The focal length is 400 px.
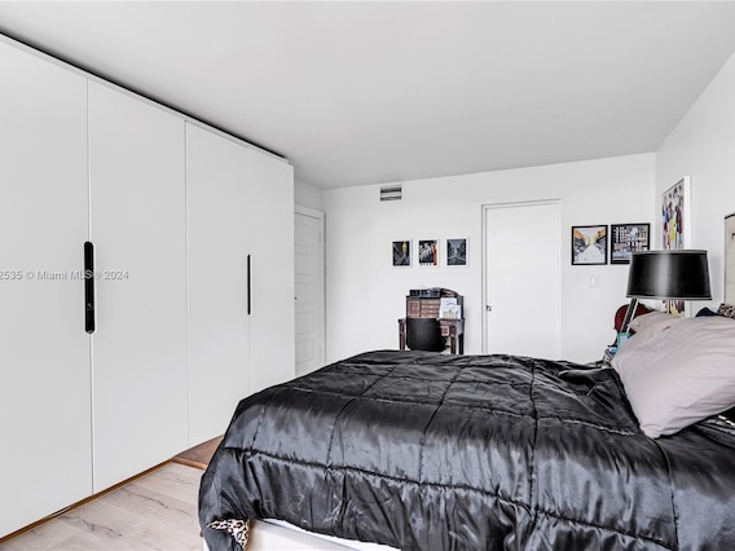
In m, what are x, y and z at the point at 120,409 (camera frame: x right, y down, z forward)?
(-1.50, 0.82, 2.48)

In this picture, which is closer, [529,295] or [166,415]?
[166,415]

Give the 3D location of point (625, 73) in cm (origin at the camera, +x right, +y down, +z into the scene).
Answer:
(153, -120, 234)

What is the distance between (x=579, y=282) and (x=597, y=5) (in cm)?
294

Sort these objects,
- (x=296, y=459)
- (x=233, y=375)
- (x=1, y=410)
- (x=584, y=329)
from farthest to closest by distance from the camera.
(x=584, y=329)
(x=233, y=375)
(x=1, y=410)
(x=296, y=459)

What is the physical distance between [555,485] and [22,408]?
95.7 inches

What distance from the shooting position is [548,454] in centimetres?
119

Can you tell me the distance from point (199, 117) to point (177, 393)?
80.5 inches

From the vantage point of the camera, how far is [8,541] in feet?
6.52

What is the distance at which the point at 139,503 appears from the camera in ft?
7.56

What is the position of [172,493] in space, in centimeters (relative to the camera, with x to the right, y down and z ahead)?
(-116, 130, 241)

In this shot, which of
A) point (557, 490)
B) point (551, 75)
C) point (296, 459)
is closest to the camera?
point (557, 490)

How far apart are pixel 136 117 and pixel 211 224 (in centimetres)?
87

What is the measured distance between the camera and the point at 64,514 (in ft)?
7.26

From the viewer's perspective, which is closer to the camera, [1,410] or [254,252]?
[1,410]

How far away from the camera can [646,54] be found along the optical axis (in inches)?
84.1

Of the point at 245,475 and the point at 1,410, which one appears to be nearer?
the point at 245,475

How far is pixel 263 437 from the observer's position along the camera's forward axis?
5.28 feet

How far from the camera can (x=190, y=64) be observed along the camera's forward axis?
2282 mm

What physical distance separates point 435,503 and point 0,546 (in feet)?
7.10

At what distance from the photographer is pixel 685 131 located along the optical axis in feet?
9.52

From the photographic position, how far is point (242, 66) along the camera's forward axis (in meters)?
2.30

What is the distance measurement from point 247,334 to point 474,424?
2.56 metres
